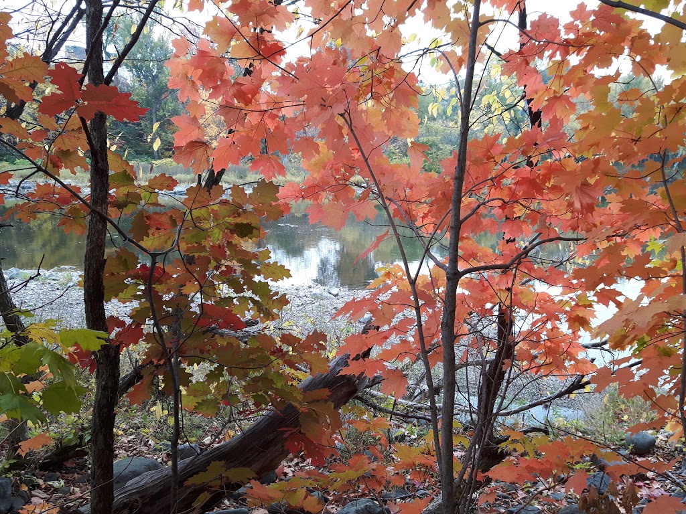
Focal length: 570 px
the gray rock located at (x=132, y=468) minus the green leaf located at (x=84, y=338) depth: 1.59 m
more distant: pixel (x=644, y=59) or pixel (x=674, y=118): Pixel (x=644, y=59)
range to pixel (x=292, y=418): 2.60 m
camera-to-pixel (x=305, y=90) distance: 1.74 m
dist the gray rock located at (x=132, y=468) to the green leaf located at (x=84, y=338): 1.90 m
